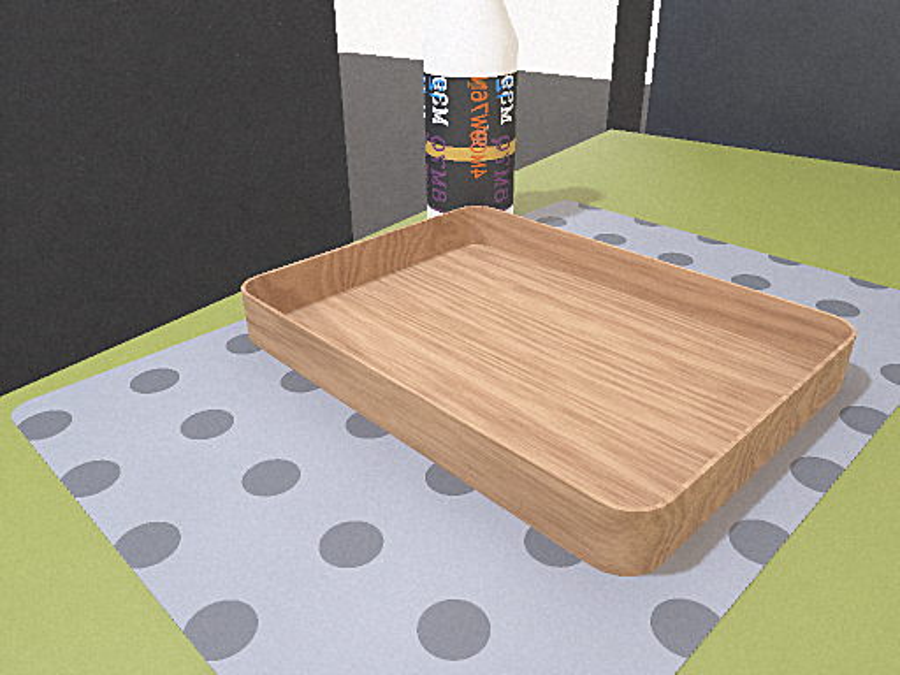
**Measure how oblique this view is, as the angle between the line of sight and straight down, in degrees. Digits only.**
61

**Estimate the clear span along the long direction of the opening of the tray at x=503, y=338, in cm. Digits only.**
21.0

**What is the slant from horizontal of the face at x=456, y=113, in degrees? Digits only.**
90

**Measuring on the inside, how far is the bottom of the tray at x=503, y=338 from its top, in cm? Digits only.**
2.3

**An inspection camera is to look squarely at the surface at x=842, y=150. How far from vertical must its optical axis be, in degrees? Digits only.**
90

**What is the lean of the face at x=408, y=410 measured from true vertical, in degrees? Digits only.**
0

